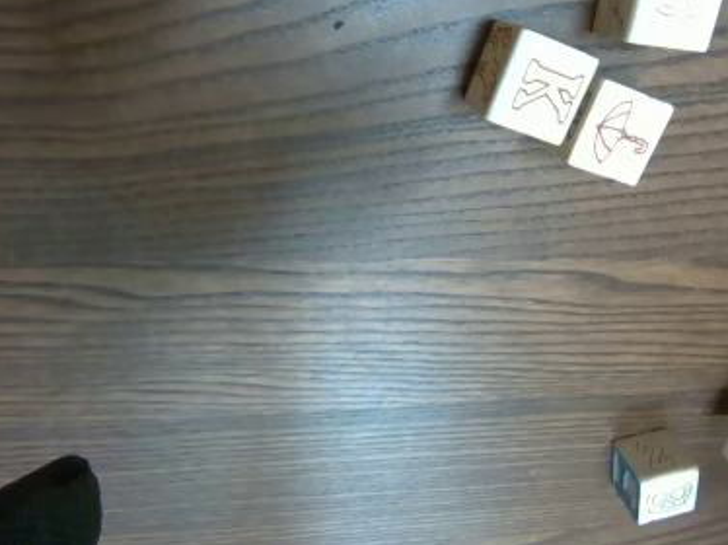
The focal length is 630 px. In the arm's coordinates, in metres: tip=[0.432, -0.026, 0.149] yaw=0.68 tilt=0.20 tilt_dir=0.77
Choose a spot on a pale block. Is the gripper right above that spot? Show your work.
Pale block: at (528, 86)
Spot straight below the gripper: (336, 185)
Error right in the image ≈ 0.060 m
Error up in the image ≈ 0.039 m
Image right, in the arm's axes = (cos(yaw), sin(yaw)) = (cos(0.68), sin(0.68)) = (0.778, 0.629)
Image up, in the arm's axes = (-sin(yaw), cos(yaw)) = (-0.629, 0.778)
Move = error right * image right + error up * image up = 0.060 * (0.778, 0.629) + 0.039 * (-0.629, 0.778) = (0.022, 0.068) m
Target = tip + move = (0.432, -0.026) + (0.022, 0.068) = (0.454, 0.042) m
Distance to move = sqrt(0.022^2 + 0.068^2) = 0.071 m
Lined up (within 0.02 m)? 0.071 >= 0.02, so no
